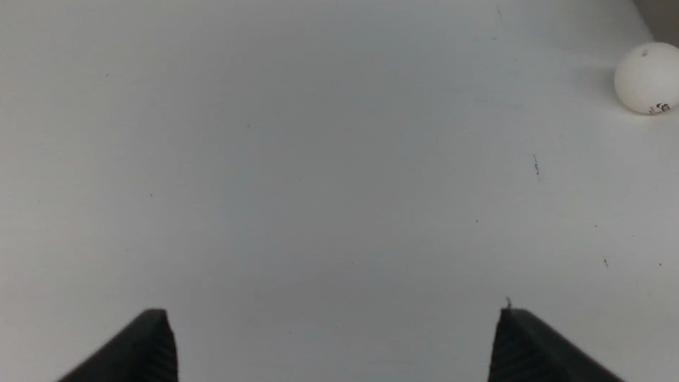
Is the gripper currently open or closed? The gripper is open, as its two fingers are widely separated.
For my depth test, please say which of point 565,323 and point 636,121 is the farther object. Point 636,121 sits farther back.
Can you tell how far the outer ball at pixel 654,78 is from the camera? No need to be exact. I'd say 0.36m.
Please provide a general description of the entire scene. The image shows a mostly empty, pale surface with scattered dark specks and scuff marks. A white ball bearing some dark markings lies near the upper right edge, beside a darker area in the corner. Two dark gripper fingers are visible along the bottom of the view.
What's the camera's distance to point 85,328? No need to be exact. Estimated at 0.28m.
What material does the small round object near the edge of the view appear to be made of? Possibly plastic.
